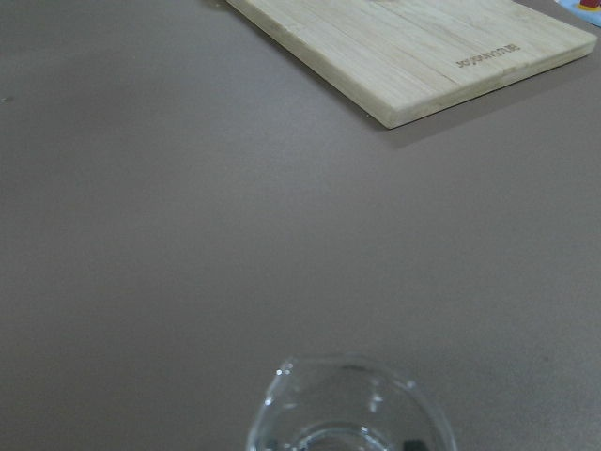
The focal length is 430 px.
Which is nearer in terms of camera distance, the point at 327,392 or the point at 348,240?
the point at 327,392

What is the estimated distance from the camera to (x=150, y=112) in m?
0.314

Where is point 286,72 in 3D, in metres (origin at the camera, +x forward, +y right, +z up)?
(0.360, -0.012, 0.125)

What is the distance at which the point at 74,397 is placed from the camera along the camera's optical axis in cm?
17.5

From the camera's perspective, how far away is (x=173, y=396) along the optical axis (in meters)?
0.176

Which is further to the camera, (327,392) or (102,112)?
(102,112)

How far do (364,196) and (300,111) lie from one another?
98mm

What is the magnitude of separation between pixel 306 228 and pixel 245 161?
70 mm

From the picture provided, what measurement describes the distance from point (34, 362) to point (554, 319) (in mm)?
235

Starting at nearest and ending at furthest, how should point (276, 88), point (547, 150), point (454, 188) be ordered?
point (454, 188), point (547, 150), point (276, 88)

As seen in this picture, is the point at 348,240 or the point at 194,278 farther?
the point at 348,240

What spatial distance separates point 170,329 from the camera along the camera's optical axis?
19.7cm

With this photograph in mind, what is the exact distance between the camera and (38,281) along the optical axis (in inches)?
8.35

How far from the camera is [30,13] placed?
42.7 cm

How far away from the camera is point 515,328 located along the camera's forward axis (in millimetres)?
202

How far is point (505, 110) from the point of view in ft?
1.082

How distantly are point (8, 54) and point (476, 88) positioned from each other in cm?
38.7

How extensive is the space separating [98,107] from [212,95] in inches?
3.27

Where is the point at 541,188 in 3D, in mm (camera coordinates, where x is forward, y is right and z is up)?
(270, 149, 22)

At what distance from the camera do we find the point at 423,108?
0.310 meters

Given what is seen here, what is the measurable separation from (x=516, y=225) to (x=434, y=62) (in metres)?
0.160

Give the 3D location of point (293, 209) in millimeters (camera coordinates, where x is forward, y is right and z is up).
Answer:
(251, -5, 8)

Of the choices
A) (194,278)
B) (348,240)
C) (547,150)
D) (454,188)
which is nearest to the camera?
(194,278)
